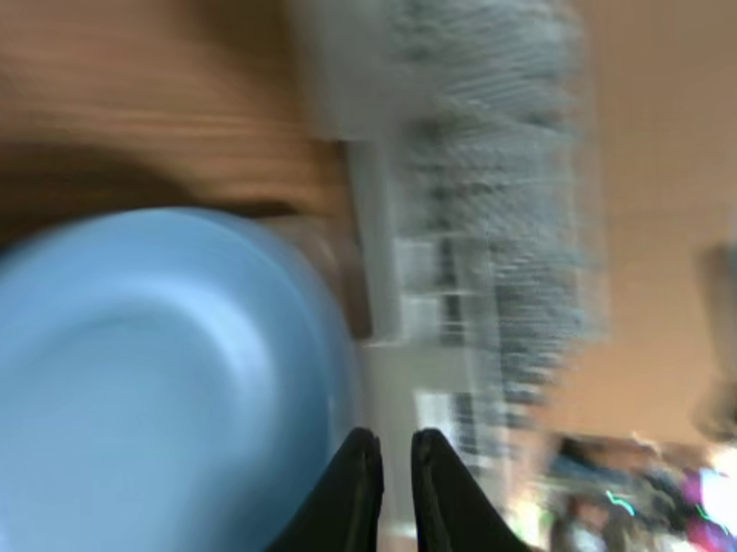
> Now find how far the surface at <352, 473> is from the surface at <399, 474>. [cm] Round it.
33 cm
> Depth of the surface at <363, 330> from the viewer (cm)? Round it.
37 cm
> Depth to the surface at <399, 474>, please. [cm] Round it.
38 cm
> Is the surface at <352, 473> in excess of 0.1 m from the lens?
nope
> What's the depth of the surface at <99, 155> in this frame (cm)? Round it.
23 cm
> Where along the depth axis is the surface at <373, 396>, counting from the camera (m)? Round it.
0.37 m
